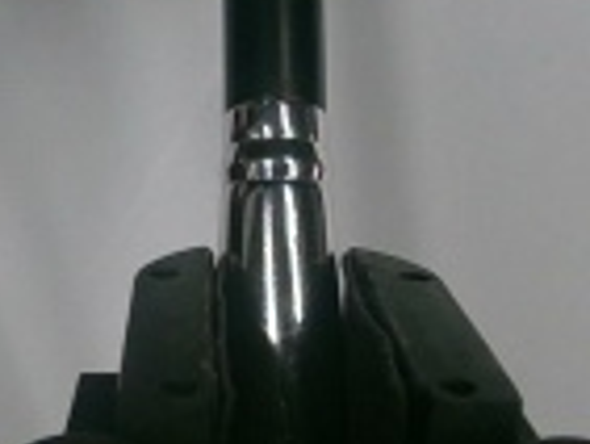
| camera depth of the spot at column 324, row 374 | 95 millimetres |
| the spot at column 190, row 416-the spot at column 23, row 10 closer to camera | the spot at column 190, row 416 |
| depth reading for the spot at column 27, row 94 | 177 millimetres |
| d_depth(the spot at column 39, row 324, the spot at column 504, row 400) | 104 millimetres |
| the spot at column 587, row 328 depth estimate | 199 millimetres |
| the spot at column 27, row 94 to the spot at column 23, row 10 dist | 16 millimetres |
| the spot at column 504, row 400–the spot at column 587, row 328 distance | 131 millimetres |
